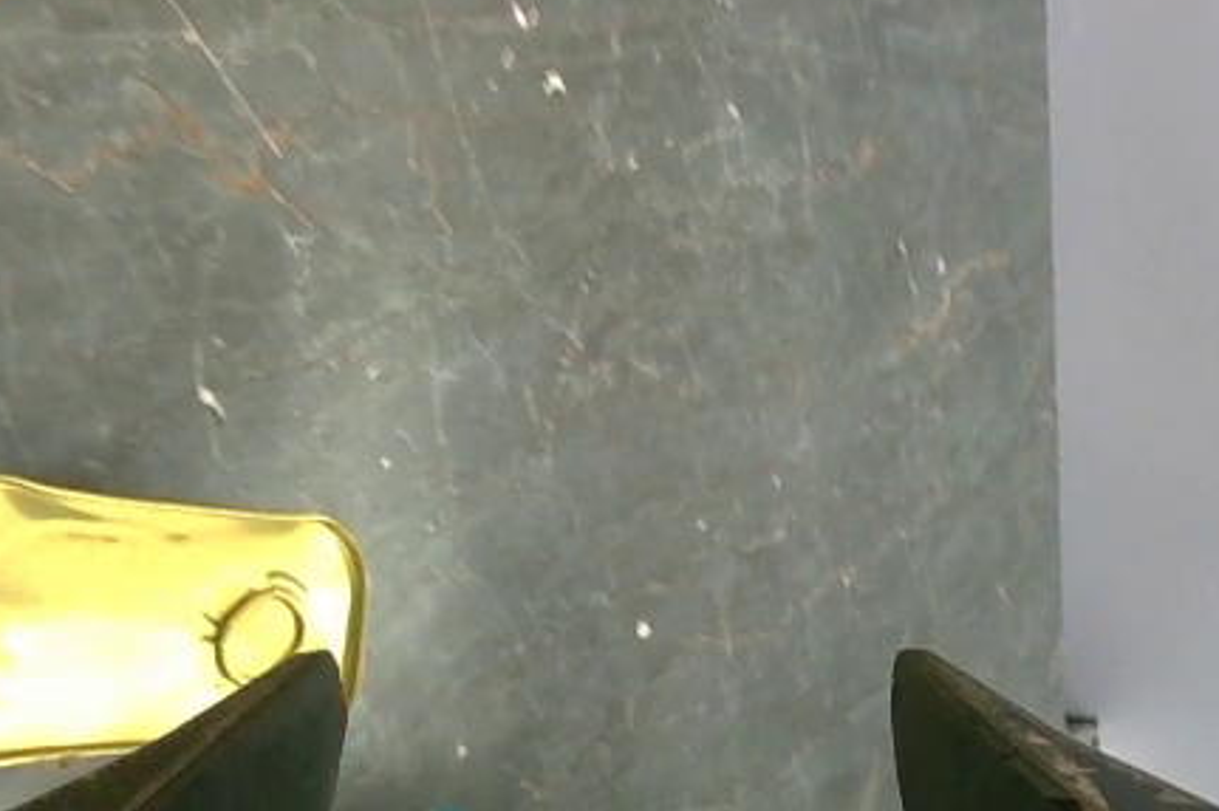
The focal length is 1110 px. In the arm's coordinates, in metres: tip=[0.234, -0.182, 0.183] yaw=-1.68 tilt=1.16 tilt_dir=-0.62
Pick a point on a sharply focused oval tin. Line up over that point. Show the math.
Sharply focused oval tin: at (24, 620)
Going straight down, the gripper lands at: (162, 630)
Error right in the image ~ -0.028 m
Error up in the image ~ 0.004 m
Image right, in the arm's axes = (cos(yaw), sin(yaw)) = (cos(-1.68), sin(-1.68)) = (-0.109, -0.994)
Image up, in the arm's axes = (-sin(yaw), cos(yaw)) = (0.994, -0.109)
Move = error right * image right + error up * image up = -0.028 * (-0.109, -0.994) + 0.004 * (0.994, -0.109) = (0.007, 0.027) m
Target = tip + move = (0.234, -0.182) + (0.007, 0.027) = (0.241, -0.155) m
Length of the move = sqrt(0.007**2 + 0.027**2) = 0.028 m
Lined up before the move (within 0.02 m)? 0.028 >= 0.02, so no
